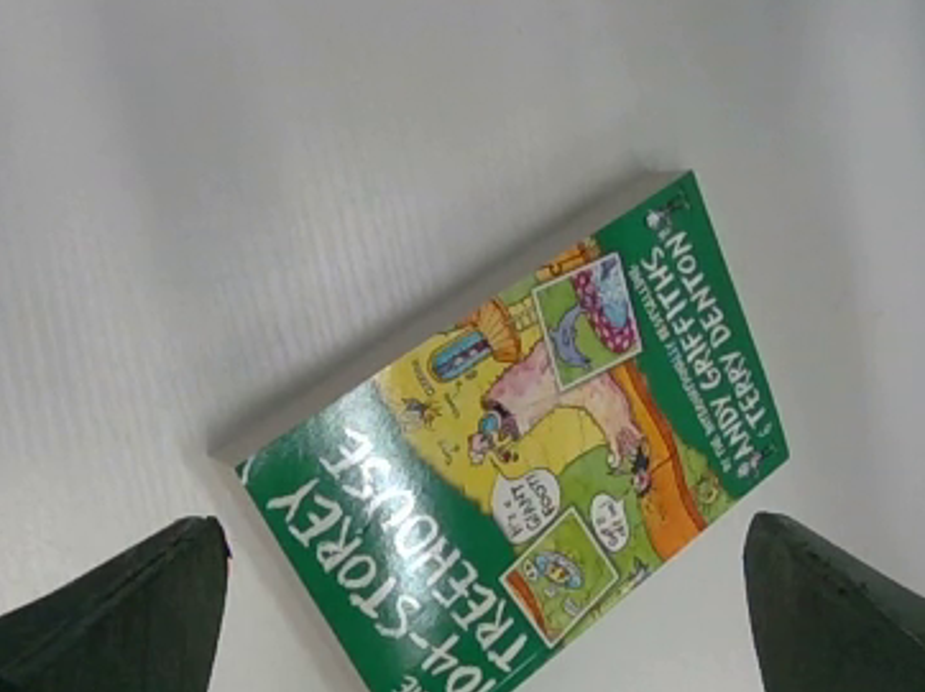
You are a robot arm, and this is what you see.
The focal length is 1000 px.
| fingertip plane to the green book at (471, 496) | 4.6 inches. |
